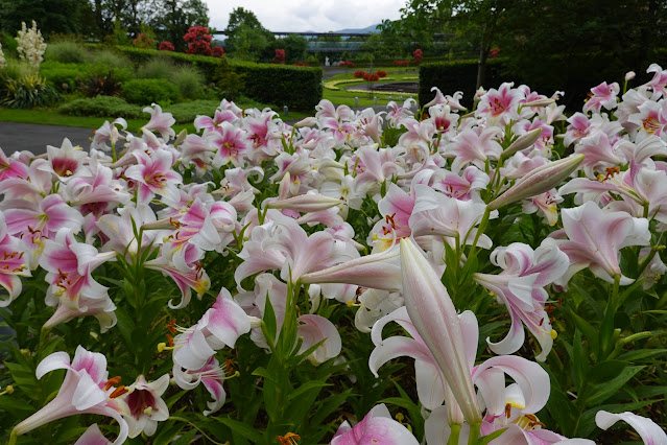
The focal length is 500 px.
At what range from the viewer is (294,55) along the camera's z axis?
43062 mm

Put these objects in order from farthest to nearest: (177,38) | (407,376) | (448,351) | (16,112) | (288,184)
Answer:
(177,38) → (16,112) → (407,376) → (288,184) → (448,351)

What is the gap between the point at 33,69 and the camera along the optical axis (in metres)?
13.1

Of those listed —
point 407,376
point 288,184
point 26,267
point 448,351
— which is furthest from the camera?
point 407,376

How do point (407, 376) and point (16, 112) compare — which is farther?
point (16, 112)

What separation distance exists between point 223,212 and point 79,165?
808 mm

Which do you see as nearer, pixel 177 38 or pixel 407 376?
pixel 407 376

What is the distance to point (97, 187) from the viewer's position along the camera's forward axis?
4.98 ft

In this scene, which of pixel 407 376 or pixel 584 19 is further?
pixel 584 19

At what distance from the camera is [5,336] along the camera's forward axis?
1764 millimetres

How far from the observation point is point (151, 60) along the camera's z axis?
1830 cm

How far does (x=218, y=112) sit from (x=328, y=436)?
5.96 feet

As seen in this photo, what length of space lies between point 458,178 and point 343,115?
163cm

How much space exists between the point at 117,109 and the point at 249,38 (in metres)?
26.4

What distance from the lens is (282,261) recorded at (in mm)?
1005

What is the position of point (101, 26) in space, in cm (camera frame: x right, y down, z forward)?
(-1887, -1594, 4056)

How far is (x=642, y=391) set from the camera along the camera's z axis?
1.19 metres

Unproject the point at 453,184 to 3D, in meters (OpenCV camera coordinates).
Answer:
(0.38, -0.12, 1.60)

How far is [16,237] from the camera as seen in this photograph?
1327mm

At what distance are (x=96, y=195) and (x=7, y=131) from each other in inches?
407

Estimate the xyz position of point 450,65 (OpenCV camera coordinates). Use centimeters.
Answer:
(396, -533, 1689)

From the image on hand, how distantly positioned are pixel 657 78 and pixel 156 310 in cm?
285

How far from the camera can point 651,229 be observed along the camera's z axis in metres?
1.64
